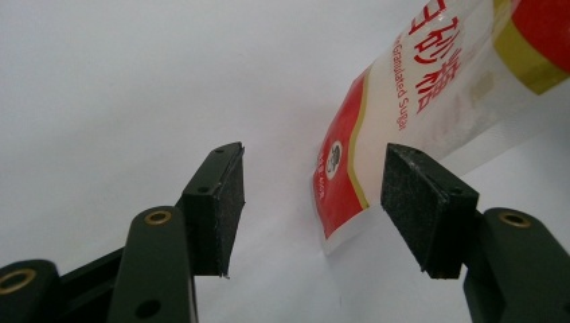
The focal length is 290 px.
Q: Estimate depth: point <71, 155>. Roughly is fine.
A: Depth: 17 centimeters.
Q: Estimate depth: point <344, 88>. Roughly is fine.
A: Depth: 26 centimeters.
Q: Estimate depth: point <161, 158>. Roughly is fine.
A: Depth: 18 centimeters.
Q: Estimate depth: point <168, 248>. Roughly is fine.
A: Depth: 6 centimeters.
